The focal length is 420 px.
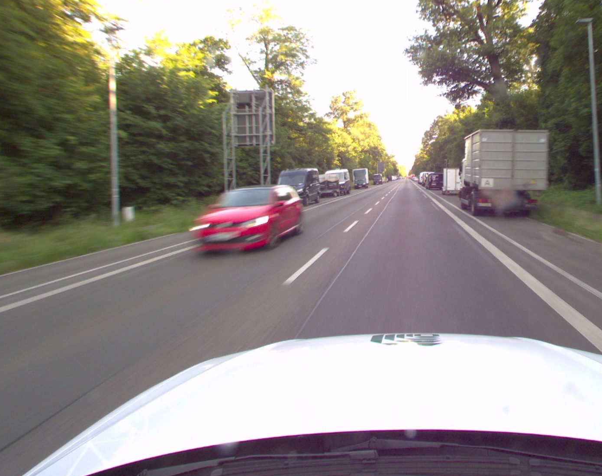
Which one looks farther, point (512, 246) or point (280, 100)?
point (280, 100)

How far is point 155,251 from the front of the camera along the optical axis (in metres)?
11.6

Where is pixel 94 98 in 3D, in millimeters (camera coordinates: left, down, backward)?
(9201, -6471, -21359)

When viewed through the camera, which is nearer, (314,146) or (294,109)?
(294,109)

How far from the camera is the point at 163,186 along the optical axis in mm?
25833

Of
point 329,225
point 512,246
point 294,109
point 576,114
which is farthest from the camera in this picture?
point 294,109

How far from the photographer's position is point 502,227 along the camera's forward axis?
1172 centimetres

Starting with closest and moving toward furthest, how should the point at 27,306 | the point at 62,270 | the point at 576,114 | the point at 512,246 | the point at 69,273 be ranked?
the point at 27,306
the point at 512,246
the point at 69,273
the point at 62,270
the point at 576,114

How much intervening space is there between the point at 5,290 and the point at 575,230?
12.4 m

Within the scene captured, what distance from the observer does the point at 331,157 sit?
67017 millimetres

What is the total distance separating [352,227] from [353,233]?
1639 millimetres

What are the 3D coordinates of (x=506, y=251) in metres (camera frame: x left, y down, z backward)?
(-4.23, 0.33, -8.08)

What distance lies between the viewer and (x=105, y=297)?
6961 millimetres

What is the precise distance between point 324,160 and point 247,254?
60021 millimetres

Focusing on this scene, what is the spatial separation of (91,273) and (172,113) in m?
20.0

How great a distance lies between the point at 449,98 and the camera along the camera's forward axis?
1391 inches

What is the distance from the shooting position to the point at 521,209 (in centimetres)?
1396

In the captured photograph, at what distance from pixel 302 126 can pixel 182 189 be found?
22919 millimetres

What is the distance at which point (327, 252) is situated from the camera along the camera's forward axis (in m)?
9.01

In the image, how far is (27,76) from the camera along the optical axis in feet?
56.9

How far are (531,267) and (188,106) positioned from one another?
23419mm

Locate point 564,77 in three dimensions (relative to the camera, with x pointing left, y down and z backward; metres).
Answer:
(-14.37, -8.55, -19.60)

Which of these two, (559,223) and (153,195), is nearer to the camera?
(559,223)
